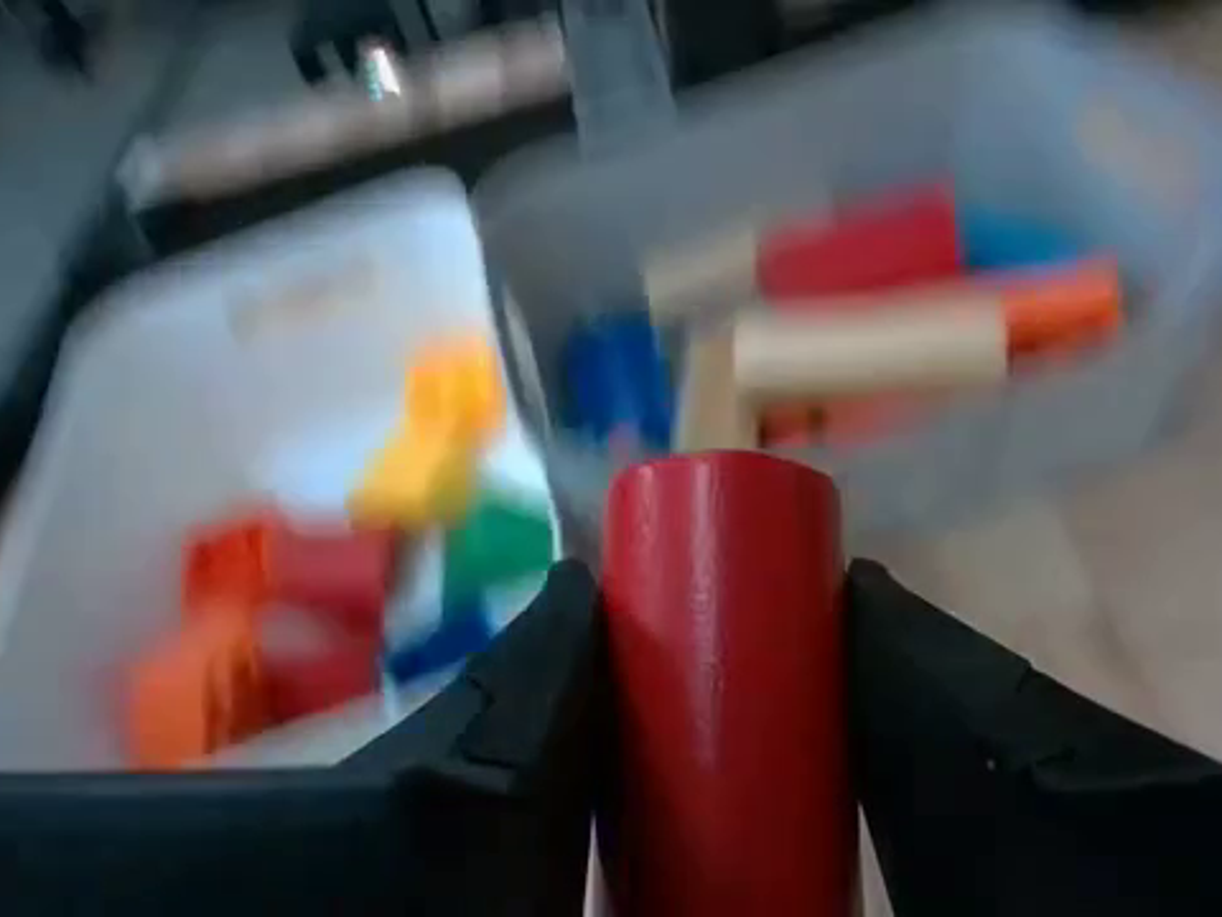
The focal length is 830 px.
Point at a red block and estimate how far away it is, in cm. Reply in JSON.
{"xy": [726, 836], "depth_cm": 8.0}
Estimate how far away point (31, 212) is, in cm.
308.1
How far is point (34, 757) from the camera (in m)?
0.183
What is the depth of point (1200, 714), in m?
0.197
